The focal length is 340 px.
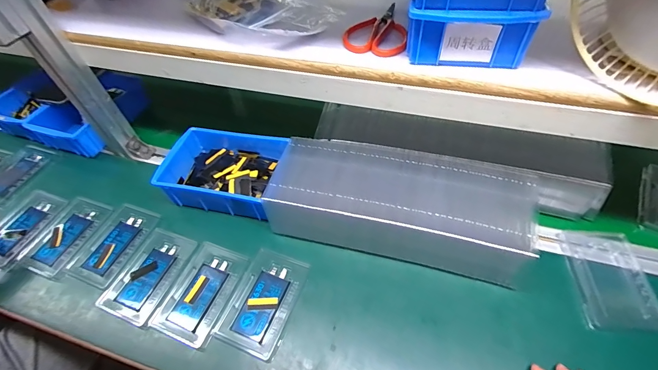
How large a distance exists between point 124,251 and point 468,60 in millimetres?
532

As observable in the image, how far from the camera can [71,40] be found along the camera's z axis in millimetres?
502

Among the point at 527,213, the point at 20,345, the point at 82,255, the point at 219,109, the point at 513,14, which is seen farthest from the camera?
the point at 219,109

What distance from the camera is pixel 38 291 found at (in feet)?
1.570

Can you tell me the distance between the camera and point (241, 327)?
16.94 inches

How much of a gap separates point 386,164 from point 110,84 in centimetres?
56.8

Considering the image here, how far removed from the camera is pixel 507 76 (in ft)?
1.210

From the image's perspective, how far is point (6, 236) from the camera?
521 mm

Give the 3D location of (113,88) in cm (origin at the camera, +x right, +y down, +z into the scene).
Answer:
(-42.3, -18.9, 65.7)

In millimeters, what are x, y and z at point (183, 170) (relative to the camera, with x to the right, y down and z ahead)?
(-247, -25, 571)

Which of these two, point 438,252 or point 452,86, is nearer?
point 452,86

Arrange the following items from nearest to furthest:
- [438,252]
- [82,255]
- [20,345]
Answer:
1. [438,252]
2. [82,255]
3. [20,345]

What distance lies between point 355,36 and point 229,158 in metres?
0.303

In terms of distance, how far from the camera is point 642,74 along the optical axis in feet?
1.115

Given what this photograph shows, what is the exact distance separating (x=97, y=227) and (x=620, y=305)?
0.747 metres

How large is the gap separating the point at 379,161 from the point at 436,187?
0.087 m

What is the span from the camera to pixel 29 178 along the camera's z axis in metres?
0.598

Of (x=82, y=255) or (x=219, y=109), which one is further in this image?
(x=219, y=109)

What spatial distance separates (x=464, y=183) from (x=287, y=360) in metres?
0.317

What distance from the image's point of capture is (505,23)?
0.330 m

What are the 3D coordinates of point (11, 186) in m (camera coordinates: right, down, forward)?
(-0.552, 0.002, 0.584)

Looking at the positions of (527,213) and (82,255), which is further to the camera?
(82,255)

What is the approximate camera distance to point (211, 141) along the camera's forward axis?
23.98 inches
